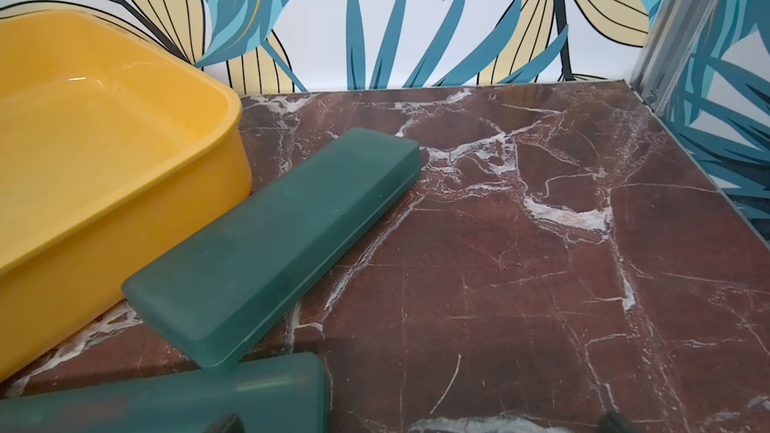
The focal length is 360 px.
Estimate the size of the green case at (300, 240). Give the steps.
True size ≈ 18.7 cm
Opposite edges: (162, 334), (419, 161)
Size in pixels = √((419 − 162)² + (334 − 161)²) = 310 px
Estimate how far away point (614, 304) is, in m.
0.22
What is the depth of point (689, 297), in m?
0.23
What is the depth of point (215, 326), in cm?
15.8
